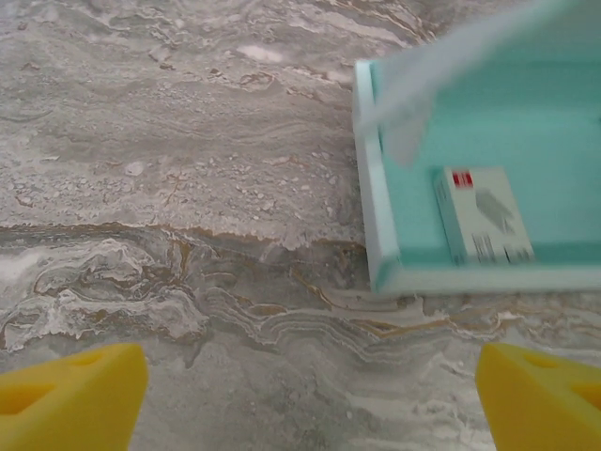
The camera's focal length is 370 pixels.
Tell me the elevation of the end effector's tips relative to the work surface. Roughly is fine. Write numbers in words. seven centimetres
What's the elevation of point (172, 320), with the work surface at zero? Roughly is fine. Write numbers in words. zero centimetres
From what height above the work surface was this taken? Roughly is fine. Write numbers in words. seventeen centimetres
